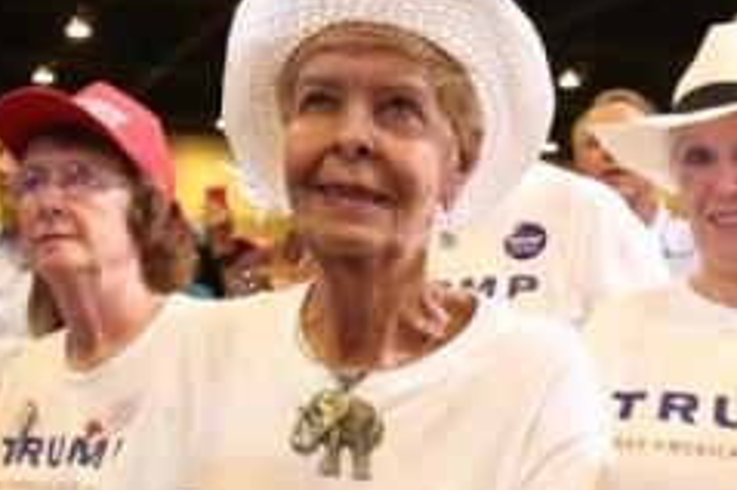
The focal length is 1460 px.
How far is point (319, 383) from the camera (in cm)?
104.8
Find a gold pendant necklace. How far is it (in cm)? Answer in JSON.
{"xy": [337, 417], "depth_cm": 102.4}
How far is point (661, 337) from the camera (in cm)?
148.7
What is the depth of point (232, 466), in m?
1.05
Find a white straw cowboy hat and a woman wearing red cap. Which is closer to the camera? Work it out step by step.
White straw cowboy hat: pixel (402, 10), depth ≈ 107.1 cm
Woman wearing red cap: pixel (57, 383), depth ≈ 145.4 cm
Comparison: 107.1 < 145.4
Answer: white straw cowboy hat
